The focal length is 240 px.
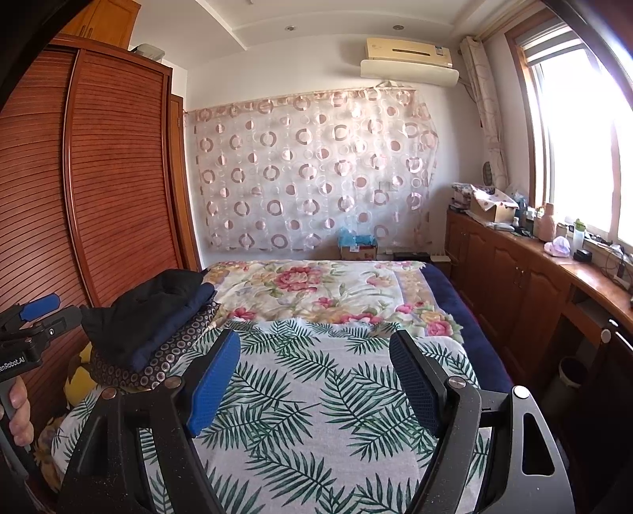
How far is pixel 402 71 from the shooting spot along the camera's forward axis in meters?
1.418

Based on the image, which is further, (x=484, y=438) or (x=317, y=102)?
(x=317, y=102)

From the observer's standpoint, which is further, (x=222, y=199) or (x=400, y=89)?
(x=222, y=199)

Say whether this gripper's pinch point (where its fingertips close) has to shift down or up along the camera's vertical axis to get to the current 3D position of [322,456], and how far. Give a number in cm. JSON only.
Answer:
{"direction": "down", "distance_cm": 18.7}

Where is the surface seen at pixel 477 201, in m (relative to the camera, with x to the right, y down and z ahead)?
(1.138, -0.492, 1.416)

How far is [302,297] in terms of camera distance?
3.810 ft

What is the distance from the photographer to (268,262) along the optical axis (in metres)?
1.596

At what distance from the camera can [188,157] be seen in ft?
6.476

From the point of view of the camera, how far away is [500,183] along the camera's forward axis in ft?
4.742

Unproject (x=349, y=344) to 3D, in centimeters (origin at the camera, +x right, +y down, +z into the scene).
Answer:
(6.0, 13.0, 42.5)

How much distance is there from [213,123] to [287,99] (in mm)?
717

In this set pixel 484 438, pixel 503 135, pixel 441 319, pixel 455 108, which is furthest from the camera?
pixel 455 108

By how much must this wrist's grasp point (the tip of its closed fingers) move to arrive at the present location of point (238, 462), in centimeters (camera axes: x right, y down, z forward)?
(-9.6, 20.0, 9.6)

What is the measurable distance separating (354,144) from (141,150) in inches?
62.05

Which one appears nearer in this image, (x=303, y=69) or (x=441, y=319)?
(x=441, y=319)

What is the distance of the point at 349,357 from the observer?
0.397m

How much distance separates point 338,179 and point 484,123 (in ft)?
4.556

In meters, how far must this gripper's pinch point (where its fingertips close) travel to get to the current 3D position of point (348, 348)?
0.309

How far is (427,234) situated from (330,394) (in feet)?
6.568

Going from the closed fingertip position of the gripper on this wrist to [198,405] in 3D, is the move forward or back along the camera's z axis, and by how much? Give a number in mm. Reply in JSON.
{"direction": "back", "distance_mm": 62}

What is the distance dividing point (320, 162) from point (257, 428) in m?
1.991

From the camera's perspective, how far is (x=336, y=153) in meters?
1.881

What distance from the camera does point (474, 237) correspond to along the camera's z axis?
5.027 ft

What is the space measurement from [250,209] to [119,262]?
1404mm

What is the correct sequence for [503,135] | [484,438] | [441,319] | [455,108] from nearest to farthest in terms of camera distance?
1. [484,438]
2. [441,319]
3. [503,135]
4. [455,108]

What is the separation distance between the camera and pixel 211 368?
8.4cm

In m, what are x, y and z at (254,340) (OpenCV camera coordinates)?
(-0.117, 0.133, 0.455)
